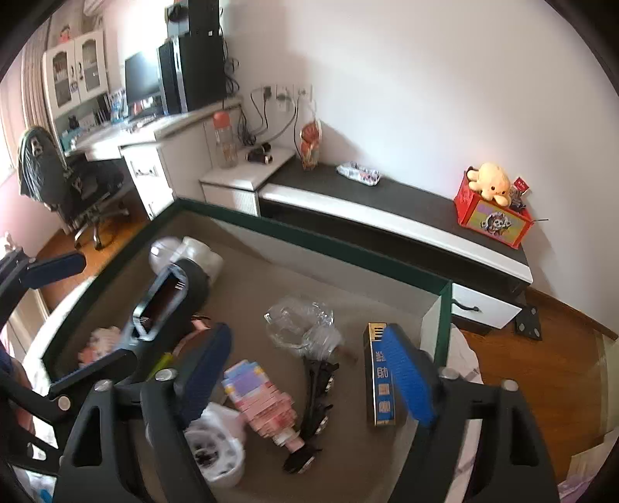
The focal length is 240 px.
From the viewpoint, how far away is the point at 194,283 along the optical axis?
0.13 m

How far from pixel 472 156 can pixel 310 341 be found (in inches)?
41.35

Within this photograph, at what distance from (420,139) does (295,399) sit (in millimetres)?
1032

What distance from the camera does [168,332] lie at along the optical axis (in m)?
0.12

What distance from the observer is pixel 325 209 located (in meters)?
0.82

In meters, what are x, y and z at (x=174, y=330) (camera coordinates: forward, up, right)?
(0.127, -0.040, -0.080)

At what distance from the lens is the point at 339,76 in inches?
29.51

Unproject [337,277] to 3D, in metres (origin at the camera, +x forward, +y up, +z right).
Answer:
(0.207, -0.011, 0.028)

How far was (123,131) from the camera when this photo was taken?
0.78 metres

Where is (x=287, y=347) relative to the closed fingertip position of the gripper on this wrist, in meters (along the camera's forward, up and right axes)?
(0.047, -0.027, -0.014)

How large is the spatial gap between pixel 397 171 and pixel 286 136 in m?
0.55

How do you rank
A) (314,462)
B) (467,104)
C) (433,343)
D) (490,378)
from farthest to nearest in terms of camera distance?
(490,378), (467,104), (433,343), (314,462)

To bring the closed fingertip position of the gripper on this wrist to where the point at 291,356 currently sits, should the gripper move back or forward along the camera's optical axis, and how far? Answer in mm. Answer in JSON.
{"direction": "forward", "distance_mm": 46}

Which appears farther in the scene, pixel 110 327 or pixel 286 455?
pixel 110 327

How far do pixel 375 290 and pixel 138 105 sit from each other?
190.2 cm

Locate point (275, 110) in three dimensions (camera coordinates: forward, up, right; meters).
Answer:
(0.941, 0.724, -0.139)

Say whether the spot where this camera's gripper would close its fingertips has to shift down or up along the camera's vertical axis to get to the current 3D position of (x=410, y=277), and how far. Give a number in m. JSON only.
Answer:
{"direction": "up", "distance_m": 0.027}

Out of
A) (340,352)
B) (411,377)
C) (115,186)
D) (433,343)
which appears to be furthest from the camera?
(115,186)

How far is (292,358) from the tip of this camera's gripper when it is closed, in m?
0.06

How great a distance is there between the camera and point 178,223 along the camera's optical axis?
23.2 cm

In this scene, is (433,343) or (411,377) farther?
(433,343)

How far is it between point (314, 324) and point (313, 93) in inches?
40.47

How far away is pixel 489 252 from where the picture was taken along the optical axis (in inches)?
27.85

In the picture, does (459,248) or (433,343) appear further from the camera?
(459,248)

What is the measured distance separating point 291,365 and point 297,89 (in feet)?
3.57

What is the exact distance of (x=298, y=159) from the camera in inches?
42.58

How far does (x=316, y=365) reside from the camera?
16.1cm
